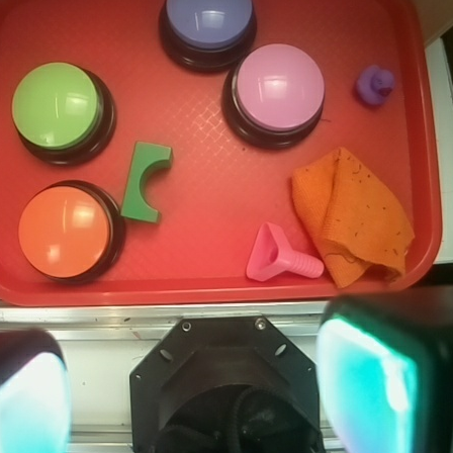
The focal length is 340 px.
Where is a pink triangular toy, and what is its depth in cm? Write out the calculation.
Pixel: (282, 258)
Opposite edges: (252, 248), (323, 271)
Span in pixels = sqrt((323 - 252)^2 + (271 - 248)^2) = 75 px
Physical span ≈ 6.2 cm
Depth = focal length * physical span / span in pixels = 340 * 6.2 / 75 = 28.1 cm
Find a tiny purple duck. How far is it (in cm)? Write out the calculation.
Pixel: (374, 85)
Opposite edges: (364, 101), (384, 69)
Span in pixels = sqrt((384 - 364)^2 + (101 - 69)^2) = 38 px
Physical span ≈ 3.4 cm
Depth = focal length * physical span / span in pixels = 340 * 3.4 / 38 = 30.4 cm
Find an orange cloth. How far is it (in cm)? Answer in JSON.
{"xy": [354, 216], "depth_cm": 26.9}
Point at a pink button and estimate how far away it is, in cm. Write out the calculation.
Pixel: (275, 89)
Opposite edges: (239, 67), (320, 107)
Span in pixels = sqrt((320 - 239)^2 + (107 - 67)^2) = 90 px
Physical span ≈ 7.3 cm
Depth = focal length * physical span / span in pixels = 340 * 7.3 / 90 = 27.6 cm
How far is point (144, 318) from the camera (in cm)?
28.4
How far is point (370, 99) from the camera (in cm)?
29.6
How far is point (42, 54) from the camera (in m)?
0.302
